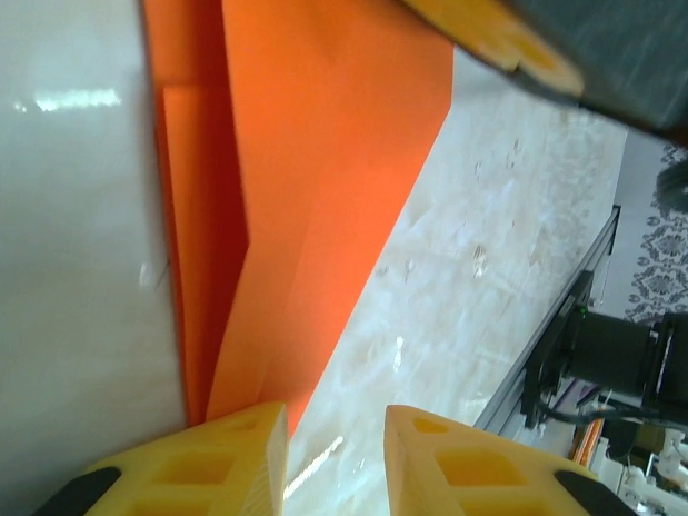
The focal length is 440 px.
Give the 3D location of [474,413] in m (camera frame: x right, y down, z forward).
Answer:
(0.070, 0.084, 0.236)

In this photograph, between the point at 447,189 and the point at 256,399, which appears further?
the point at 447,189

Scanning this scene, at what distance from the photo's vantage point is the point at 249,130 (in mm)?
77

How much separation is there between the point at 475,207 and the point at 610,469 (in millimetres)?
1262

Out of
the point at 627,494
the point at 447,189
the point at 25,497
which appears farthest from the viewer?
the point at 627,494

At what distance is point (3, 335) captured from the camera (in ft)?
0.173

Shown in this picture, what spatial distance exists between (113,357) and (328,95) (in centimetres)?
6.4

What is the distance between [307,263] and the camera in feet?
0.319

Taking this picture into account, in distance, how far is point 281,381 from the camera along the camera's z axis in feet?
0.322

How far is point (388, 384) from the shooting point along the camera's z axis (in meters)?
0.144

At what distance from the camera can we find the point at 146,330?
0.069 meters

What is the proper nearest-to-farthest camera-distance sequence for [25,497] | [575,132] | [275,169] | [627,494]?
[25,497], [275,169], [575,132], [627,494]

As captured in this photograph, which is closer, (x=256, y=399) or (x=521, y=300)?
(x=256, y=399)

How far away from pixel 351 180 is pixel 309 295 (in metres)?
0.029

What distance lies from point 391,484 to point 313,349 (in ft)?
0.114

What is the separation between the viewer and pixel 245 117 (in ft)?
0.248

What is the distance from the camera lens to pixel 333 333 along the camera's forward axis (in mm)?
112

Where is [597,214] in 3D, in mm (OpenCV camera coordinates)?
(262, -45, 456)

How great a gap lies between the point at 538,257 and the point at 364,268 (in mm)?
203

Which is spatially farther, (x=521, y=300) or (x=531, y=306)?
(x=531, y=306)

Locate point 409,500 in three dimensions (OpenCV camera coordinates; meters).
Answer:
(0.010, 0.038, 0.068)

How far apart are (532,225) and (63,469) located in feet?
0.813

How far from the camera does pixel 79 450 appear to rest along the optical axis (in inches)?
2.50
